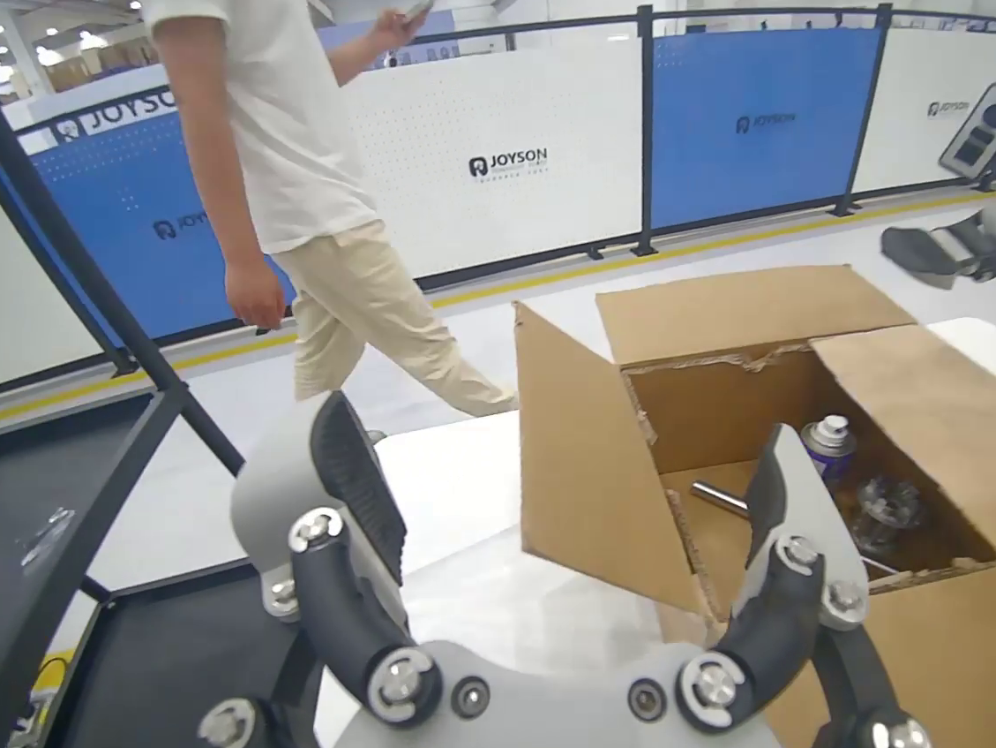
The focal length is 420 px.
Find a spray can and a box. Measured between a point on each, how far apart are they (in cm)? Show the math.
Spray can: pixel (830, 442), depth ≈ 36.2 cm
Box: pixel (716, 358), depth ≈ 39.1 cm
Gap across the image ≈ 11.7 cm
Depth gap = 39.1 - 36.2 = 2.9 cm
Distance = √(gap across the image² + depth gap²) = √(11.7² + 2.9²) = 12.1 cm
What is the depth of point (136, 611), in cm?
62.6
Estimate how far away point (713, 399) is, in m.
0.420
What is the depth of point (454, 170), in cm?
200.5
